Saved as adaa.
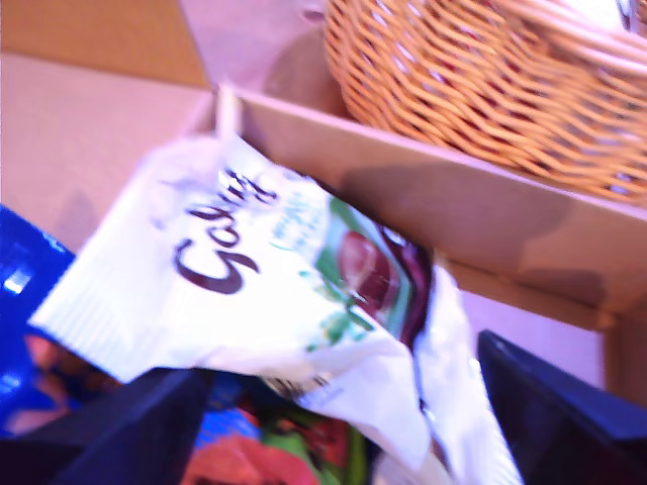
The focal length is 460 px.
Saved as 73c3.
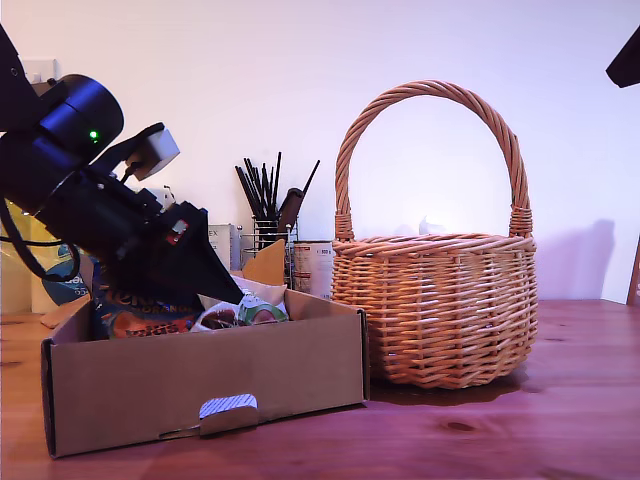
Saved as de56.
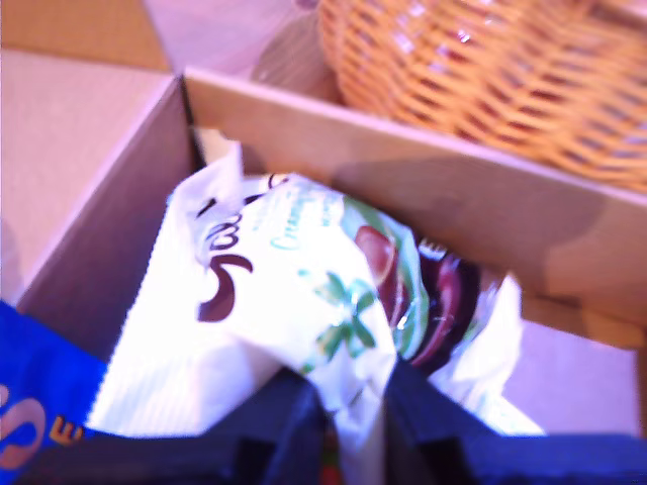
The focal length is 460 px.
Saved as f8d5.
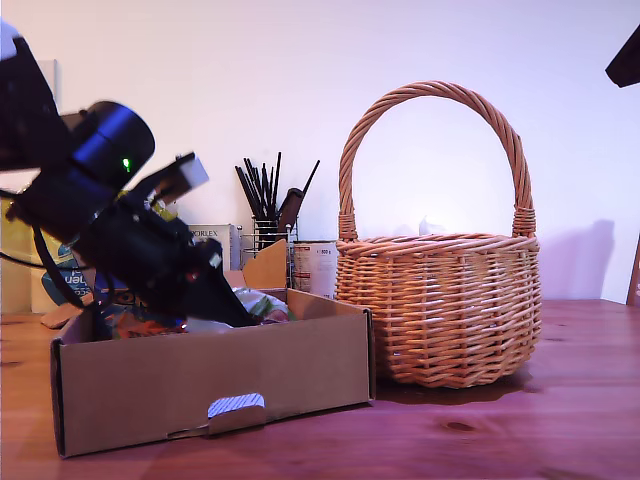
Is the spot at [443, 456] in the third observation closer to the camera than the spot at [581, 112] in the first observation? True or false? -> True.
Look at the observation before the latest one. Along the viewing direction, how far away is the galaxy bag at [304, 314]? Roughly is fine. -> 4 inches.
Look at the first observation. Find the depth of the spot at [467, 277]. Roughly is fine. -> 9 inches.
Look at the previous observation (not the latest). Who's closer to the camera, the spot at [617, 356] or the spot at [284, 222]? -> The spot at [284, 222].
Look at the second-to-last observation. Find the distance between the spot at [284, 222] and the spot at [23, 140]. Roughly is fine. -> 3 inches.
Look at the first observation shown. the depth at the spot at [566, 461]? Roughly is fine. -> 4 inches.
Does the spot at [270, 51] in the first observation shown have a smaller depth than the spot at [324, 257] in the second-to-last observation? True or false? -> False.
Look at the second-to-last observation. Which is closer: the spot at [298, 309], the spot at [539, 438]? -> The spot at [539, 438].
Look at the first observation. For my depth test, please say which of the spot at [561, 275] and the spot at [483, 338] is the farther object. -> The spot at [561, 275].
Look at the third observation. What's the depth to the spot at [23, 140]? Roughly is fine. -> 5 inches.
